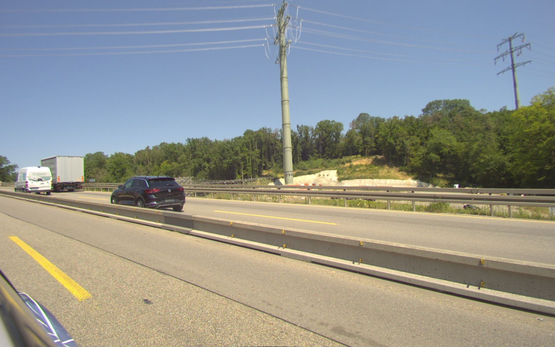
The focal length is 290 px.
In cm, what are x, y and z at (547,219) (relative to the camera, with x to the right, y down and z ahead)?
(795, 133, 836)

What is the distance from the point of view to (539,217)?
30.5 ft

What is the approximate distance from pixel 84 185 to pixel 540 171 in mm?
95208

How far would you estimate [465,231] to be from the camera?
23.5ft

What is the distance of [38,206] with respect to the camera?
16.9m

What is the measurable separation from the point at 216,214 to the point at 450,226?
25.1 feet

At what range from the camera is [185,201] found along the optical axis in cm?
1054

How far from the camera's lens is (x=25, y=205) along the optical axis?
17.8 metres

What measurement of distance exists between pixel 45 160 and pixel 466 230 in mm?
40741

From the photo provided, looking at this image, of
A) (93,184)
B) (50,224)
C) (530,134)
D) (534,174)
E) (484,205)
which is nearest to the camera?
(50,224)

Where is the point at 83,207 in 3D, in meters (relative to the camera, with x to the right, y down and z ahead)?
(-8.53, 1.54, 12.97)

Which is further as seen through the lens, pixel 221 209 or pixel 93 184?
pixel 93 184

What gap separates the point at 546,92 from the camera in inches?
2735

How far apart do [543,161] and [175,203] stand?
83886 millimetres

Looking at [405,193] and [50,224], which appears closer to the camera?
[50,224]

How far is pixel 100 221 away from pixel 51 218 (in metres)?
2.95

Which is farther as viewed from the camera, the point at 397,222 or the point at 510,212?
the point at 510,212

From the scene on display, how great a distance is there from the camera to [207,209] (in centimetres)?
1297

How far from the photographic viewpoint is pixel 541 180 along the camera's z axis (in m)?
75.1

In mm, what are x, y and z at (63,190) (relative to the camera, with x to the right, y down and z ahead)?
(-21816, 1809, 30054)

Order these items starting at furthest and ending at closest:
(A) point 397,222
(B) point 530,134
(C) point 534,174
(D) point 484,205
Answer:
(C) point 534,174, (B) point 530,134, (D) point 484,205, (A) point 397,222

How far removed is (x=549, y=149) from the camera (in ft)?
205

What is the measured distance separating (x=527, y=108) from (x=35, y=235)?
9045 cm
